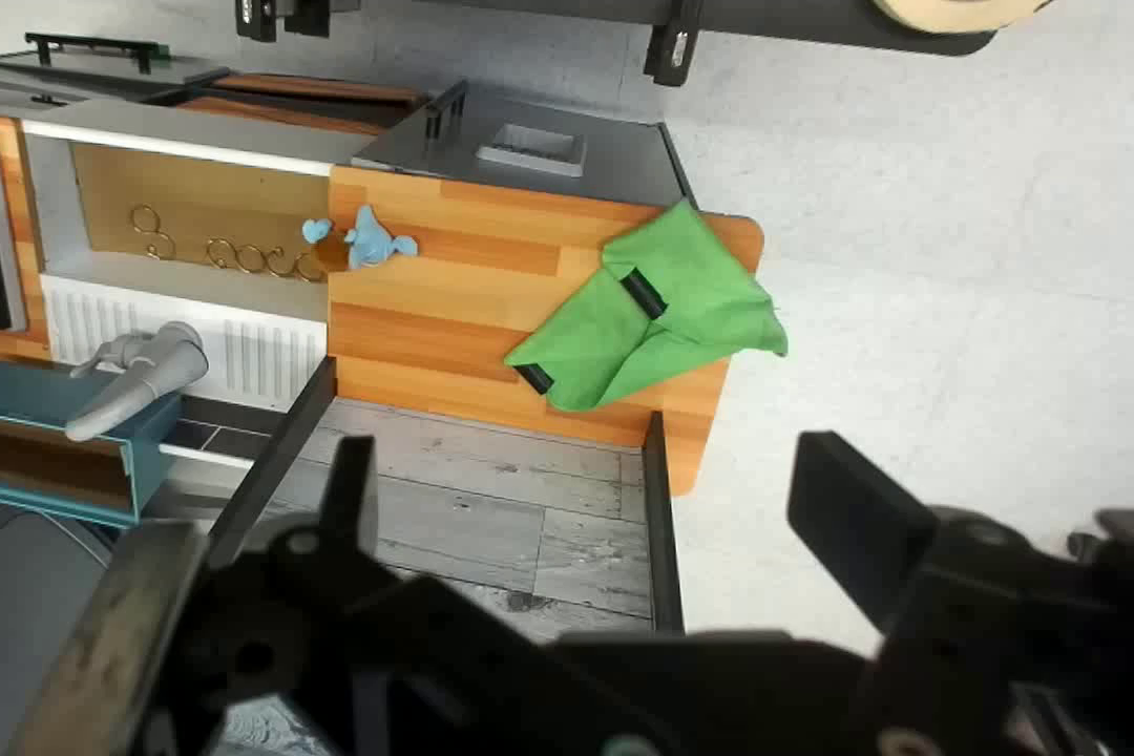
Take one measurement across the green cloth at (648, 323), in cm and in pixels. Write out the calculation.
True size ~ 19.9 cm
Opposite edges: (552, 377), (746, 270)
Size in the image = sqrt((746 - 552)**2 + (377 - 270)**2) = 222 px
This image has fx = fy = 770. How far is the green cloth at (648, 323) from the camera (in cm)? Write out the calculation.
Distance = focal length * true size / size in the image = 770 * 19.9 / 222 = 69.0 cm
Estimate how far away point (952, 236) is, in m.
1.175
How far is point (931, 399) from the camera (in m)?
1.293
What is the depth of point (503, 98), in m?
1.203
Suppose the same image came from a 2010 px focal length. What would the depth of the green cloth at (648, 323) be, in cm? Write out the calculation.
Distance = focal length * true size / size in the image = 2010 * 19.9 / 222 = 180.2 cm
